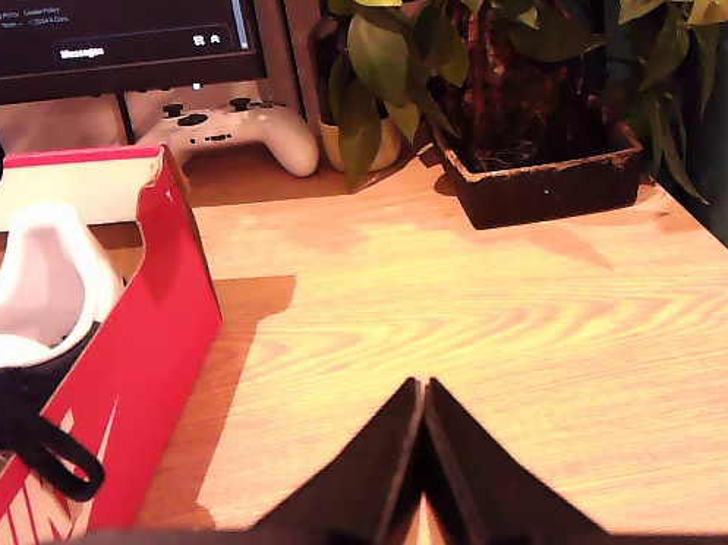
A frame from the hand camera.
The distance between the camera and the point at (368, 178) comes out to 21.5in.
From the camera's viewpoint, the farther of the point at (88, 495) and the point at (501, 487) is the point at (88, 495).
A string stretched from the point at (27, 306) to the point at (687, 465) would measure 11.0in.
